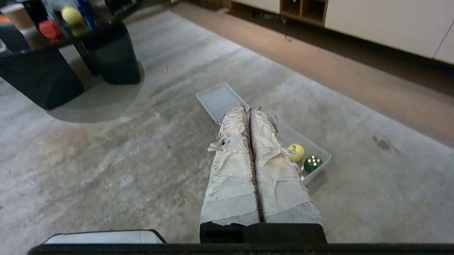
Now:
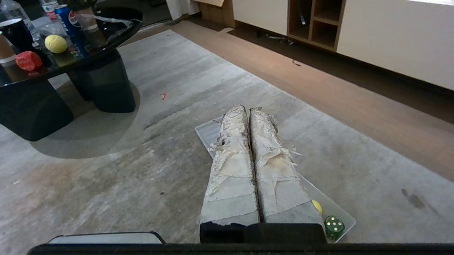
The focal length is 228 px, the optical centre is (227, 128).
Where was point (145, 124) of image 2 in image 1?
[151, 93]
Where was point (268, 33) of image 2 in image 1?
[263, 12]
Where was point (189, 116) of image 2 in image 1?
[190, 85]
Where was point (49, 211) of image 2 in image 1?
[71, 163]
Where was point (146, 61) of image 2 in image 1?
[148, 40]
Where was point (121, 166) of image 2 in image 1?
[131, 127]
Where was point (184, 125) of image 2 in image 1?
[186, 93]
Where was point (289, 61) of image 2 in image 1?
[282, 37]
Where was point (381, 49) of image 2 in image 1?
[363, 21]
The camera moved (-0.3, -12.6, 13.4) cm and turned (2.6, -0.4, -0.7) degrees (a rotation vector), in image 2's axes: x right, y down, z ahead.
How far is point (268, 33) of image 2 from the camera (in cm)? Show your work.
In image 1: (263, 12)
Lens distortion: small
Corrected for the turn = (263, 12) rotated by (-2.6, 0.4, 0.7) degrees = (265, 25)
Disparity in y = 25 - 33 = -8 px, too small to triangulate
Estimated depth: about 184.2 cm
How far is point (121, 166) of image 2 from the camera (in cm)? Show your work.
In image 1: (131, 127)
Lens distortion: small
Corrected for the turn = (131, 127) rotated by (-2.6, 0.4, 0.7) degrees = (133, 136)
Disparity in y = 136 - 166 = -30 px
Pixels from centre = 136 - 128 = 8 px
Depth = (focal length * move down - pixels from centre * move ahead) / disparity = (228 * (-12.6) - 8 * 13.4) / (-30) = (-2872.8 - 107.2) / (-30) = -2980 / (-30) = 99.3 cm
